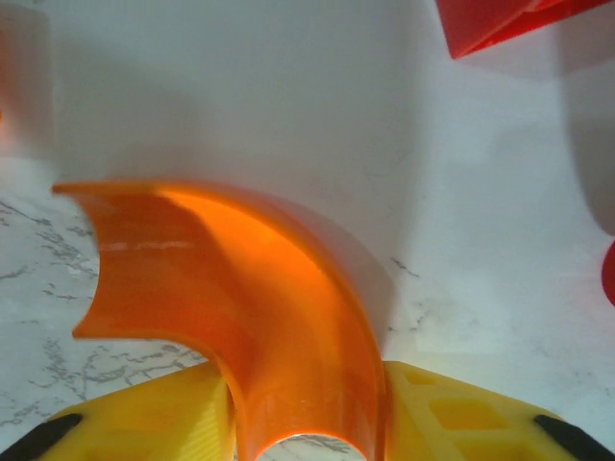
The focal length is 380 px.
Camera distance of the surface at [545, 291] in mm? 90
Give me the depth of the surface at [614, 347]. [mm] 93
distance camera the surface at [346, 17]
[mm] 80
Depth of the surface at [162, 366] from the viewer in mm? 97
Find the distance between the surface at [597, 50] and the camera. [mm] 80
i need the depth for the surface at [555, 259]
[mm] 89
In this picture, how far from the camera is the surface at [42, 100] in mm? 84
